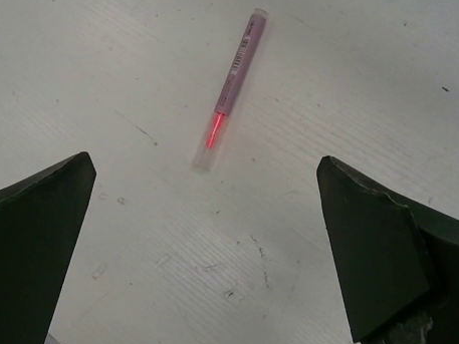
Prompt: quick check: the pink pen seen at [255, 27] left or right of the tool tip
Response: Right.

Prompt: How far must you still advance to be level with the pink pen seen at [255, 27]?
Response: Close to 148 millimeters.

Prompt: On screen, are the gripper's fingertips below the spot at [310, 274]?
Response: No.

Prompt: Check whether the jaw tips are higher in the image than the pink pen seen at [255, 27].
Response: No.

